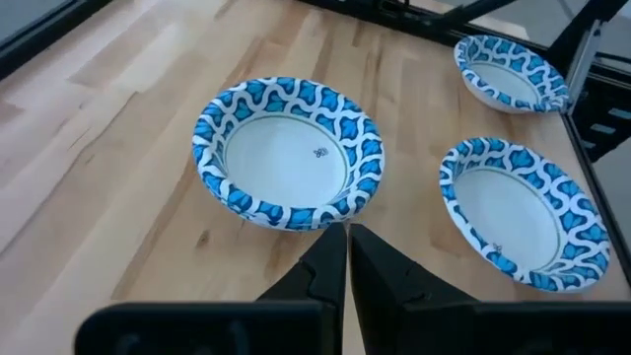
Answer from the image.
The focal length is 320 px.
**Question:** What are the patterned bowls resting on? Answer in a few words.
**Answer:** a light wooden tabletop

**Question:** what's the real distance the spot seen at (x=286, y=153) to the spot at (x=189, y=166)
Report lengths in metres. Leave out the unit.
**Answer:** 0.100

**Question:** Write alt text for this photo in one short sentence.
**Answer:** Three blue-and-white patterned bowls sit on a wooden table in front of a black gripper.

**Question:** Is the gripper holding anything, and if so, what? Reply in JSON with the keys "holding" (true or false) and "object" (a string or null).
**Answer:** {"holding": false, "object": null}

**Question:** The spot seen at (x=286, y=153) is less than 0.2 metres from camera, true? Reply YES or NO.
**Answer:** NO

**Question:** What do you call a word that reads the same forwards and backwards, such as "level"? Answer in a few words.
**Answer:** a palindrome

